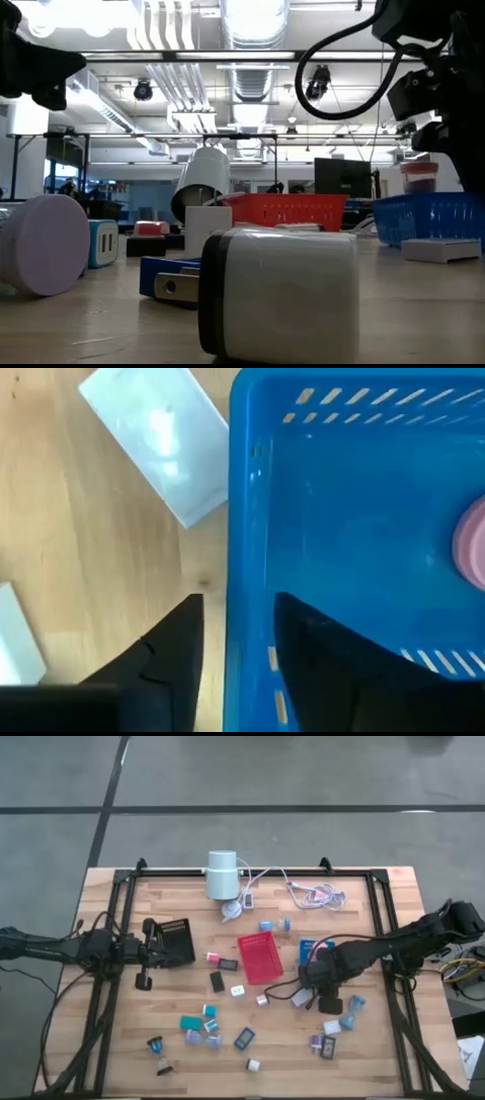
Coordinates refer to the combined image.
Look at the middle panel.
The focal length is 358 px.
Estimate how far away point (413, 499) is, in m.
0.138
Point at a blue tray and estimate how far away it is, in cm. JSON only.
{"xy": [357, 521], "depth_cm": 14.1}
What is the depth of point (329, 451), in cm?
13.5
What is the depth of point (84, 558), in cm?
15.4
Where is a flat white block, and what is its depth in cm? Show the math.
Pixel: (156, 437)
Edges: (130, 458), (209, 399)
Apparent size = √((209 - 130)² + (458 - 399)²) = 99 px
Physical size ≈ 3.4 cm
Depth = focal length × physical size / apparent size = 358 × 3.4 / 99 = 12.3 cm
